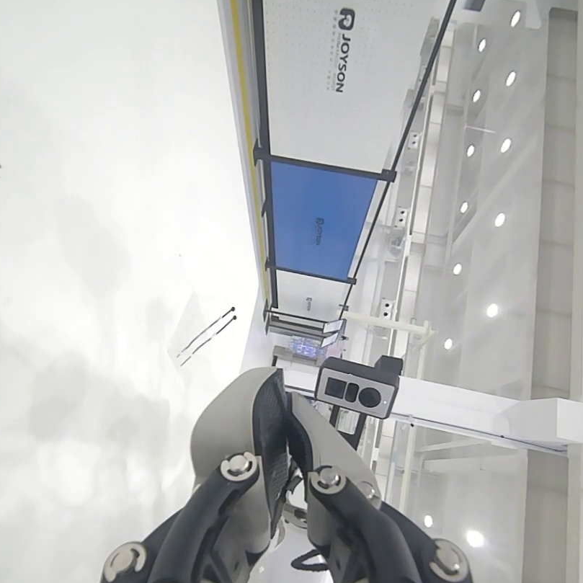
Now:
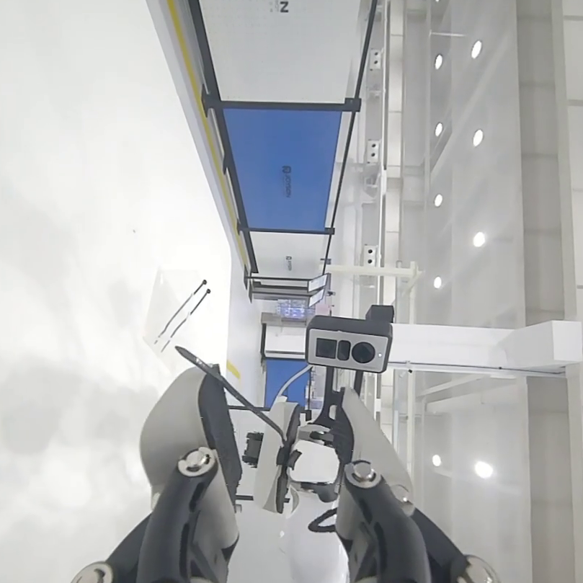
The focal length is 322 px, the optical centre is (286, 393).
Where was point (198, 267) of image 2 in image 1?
[229, 295]
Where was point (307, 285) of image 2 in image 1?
[322, 327]
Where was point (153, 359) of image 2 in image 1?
[172, 372]
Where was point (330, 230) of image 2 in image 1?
[352, 281]
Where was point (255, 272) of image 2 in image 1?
[275, 307]
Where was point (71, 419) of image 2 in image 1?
[90, 416]
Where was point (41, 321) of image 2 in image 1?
[86, 323]
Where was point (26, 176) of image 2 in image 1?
[103, 198]
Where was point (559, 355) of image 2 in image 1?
[562, 433]
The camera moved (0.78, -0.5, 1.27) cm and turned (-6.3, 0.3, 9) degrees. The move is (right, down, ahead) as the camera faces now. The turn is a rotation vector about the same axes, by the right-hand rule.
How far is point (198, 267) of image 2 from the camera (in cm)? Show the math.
In image 1: (229, 295)
Lens distortion: small
Without the rotation = (229, 295) rotated by (6.3, -0.3, -9) degrees = (207, 266)
Disparity in x = 207 - 198 = 9 px, too small to triangulate
Estimated depth ≈ 50.9 cm
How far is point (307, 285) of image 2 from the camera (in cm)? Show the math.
In image 1: (322, 327)
Lens distortion: small
Without the rotation = (322, 327) rotated by (6.3, -0.3, -9) degrees = (307, 284)
Disparity in y = 284 - 285 = -1 px, too small to triangulate
Estimated depth ≈ 380.9 cm
